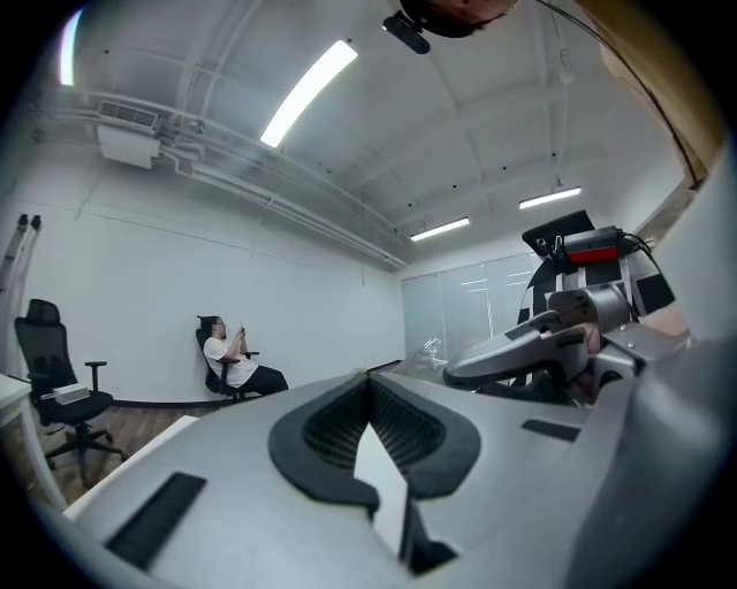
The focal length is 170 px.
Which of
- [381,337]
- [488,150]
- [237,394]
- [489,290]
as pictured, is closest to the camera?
[237,394]

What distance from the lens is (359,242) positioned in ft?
11.091

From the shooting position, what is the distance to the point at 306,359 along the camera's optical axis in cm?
259.1

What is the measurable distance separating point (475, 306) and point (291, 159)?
419.5cm

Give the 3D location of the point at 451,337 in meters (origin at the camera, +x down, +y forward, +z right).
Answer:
(1.044, 3.728, 1.940)

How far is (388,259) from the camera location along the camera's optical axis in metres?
4.277

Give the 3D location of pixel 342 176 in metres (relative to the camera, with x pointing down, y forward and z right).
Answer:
(-2.134, 2.821, -0.467)

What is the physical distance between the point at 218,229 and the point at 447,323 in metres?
4.642

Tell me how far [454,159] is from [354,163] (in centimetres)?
176.9

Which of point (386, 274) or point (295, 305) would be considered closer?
point (295, 305)

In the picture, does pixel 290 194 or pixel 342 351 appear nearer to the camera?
pixel 290 194

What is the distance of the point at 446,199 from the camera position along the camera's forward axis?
3.200 meters

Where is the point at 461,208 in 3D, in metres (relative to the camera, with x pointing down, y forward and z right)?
(-1.972, 3.558, 2.179)

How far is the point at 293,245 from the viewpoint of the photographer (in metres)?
2.711

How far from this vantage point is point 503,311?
3070 mm

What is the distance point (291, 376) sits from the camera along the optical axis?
2.343 metres

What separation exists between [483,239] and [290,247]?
4079 millimetres

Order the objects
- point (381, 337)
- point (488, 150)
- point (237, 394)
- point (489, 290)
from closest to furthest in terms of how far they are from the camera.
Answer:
1. point (237, 394)
2. point (488, 150)
3. point (489, 290)
4. point (381, 337)

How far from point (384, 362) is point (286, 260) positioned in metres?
3.169

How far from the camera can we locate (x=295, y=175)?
88.90 inches

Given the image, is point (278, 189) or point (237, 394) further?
point (278, 189)

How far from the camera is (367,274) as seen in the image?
408.5cm

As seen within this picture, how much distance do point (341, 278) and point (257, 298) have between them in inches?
65.10
